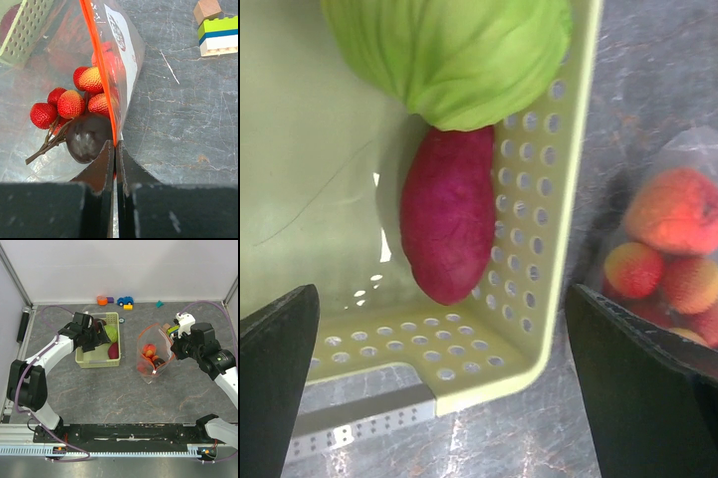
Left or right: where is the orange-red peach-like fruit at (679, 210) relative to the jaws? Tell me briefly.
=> Right.
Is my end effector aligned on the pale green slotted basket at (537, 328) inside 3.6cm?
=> No.
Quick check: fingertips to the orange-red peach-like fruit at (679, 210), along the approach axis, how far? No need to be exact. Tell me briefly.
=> Around 11cm forward.
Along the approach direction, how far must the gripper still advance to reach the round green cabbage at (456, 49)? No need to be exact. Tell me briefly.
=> I'd say 6cm.
